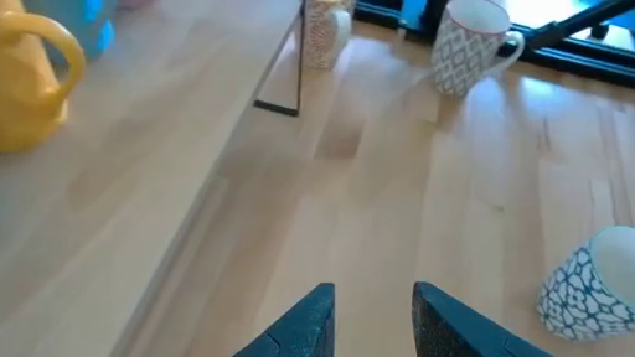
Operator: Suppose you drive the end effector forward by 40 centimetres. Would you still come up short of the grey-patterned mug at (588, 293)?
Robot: no
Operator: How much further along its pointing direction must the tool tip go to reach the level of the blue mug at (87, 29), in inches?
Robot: 9.2 inches
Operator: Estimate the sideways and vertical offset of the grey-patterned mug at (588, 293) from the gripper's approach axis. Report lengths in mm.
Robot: right by 203 millimetres, down by 111 millimetres
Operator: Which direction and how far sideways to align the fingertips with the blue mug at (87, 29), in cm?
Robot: left by 19.6 centimetres
